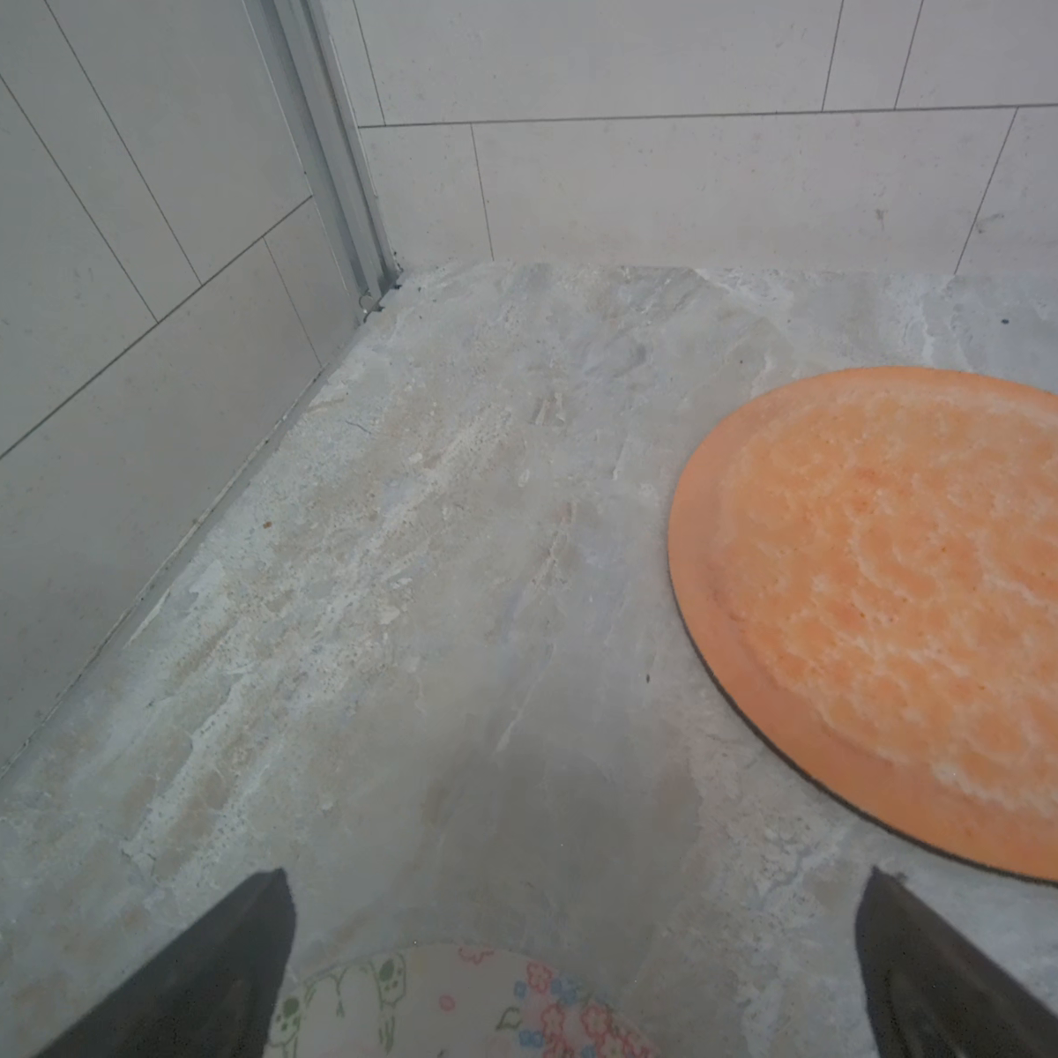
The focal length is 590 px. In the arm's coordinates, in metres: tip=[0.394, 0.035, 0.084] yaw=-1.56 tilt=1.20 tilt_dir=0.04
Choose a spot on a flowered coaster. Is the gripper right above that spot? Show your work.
Flowered coaster: at (456, 1003)
Spot straight below the gripper: (606, 966)
Error right in the image ≈ -0.038 m
Error up in the image ≈ -0.007 m
Image right, in the arm's axes = (cos(yaw), sin(yaw)) = (cos(-1.56), sin(-1.56)) = (0.011, -1.000)
Image up, in the arm's axes = (-sin(yaw), cos(yaw)) = (1.000, 0.011)
Move = error right * image right + error up * image up = -0.038 * (0.011, -1.000) + (-0.007) * (1.000, 0.011) = (-0.007, 0.038) m
Target = tip + move = (0.394, 0.035) + (-0.007, 0.038) = (0.387, 0.073) m
Distance to move = sqrt((-0.007)^2 + 0.038^2) = 0.039 m
Lined up (within 0.02 m)? 0.039 >= 0.02, so no
